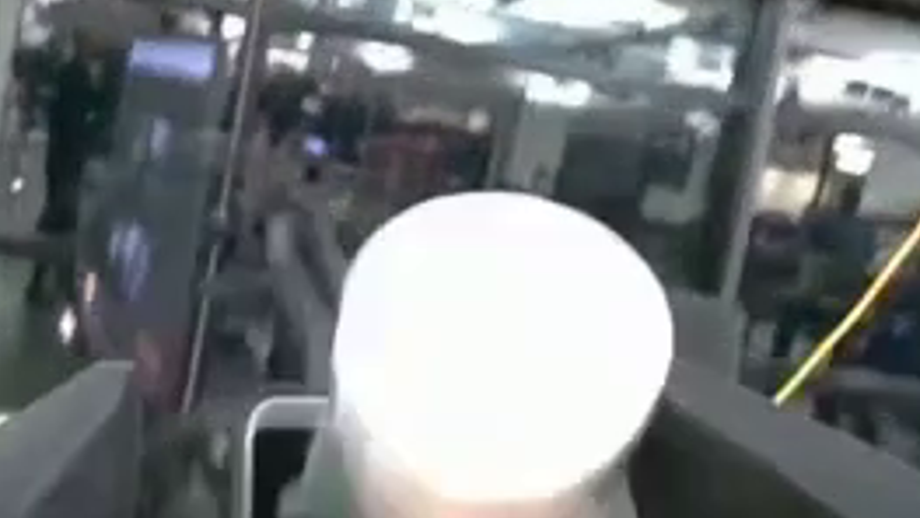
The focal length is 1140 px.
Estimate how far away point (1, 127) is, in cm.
362.2
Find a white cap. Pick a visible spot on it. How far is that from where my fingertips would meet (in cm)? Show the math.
Where the fingertips would meet: pixel (408, 401), depth ≈ 10.9 cm
White cap: pixel (501, 327), depth ≈ 9.7 cm
Ahead = object depth − fingertip depth = 9.7 − 10.9 = -1.2 cm
Right of the fingertips ≈ 0.7 cm
Down from the fingertips ≈ -0.8 cm
Straight-line distance = √(ahead² + right² + down²) = √((-1.2)² + 0.7² + (-0.8)²) = 1.6 cm
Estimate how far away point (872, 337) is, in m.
3.689
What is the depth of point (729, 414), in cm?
8.9
